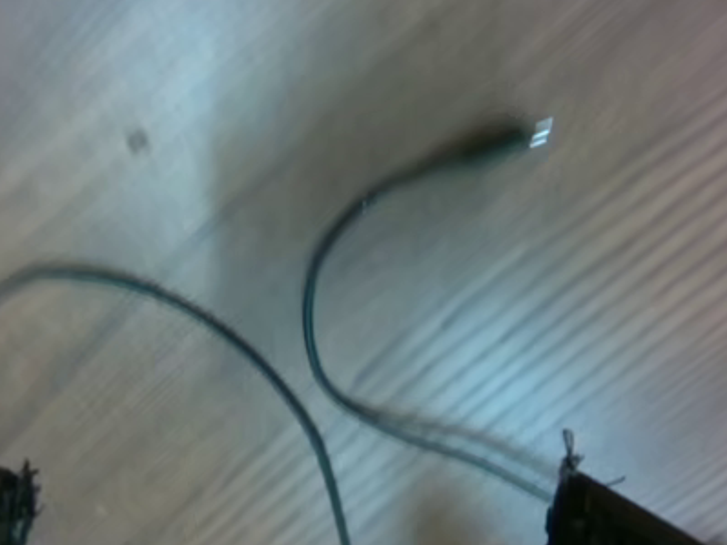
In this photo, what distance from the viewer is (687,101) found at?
0.24 meters

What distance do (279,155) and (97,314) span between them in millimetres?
103

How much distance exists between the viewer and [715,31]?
235 millimetres

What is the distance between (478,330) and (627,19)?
0.13m

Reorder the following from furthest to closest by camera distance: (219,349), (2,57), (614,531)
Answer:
(219,349), (2,57), (614,531)

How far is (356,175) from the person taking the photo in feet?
0.78

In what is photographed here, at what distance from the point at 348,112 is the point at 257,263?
70 millimetres

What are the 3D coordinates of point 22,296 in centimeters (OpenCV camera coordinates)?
(-14.4, 1.0, 23.5)

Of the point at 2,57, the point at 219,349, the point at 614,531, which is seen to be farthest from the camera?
the point at 219,349

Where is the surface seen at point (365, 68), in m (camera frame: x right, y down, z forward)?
(0.000, -0.076, 0.224)

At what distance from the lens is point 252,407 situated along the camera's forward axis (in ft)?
0.86

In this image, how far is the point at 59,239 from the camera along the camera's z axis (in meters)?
0.23

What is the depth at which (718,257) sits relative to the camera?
0.27 m

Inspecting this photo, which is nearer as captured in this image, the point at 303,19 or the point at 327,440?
the point at 303,19

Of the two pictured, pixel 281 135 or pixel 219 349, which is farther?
pixel 219 349

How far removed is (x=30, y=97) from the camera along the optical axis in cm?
21.2

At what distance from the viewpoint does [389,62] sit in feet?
0.74

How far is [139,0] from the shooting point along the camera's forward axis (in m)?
0.21

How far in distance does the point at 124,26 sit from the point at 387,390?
0.18m

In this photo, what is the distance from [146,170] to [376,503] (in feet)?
0.62

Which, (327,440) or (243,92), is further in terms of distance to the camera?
(327,440)

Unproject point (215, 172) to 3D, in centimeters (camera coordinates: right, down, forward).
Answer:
(-5.8, -4.0, 22.9)

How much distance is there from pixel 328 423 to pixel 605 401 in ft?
0.41
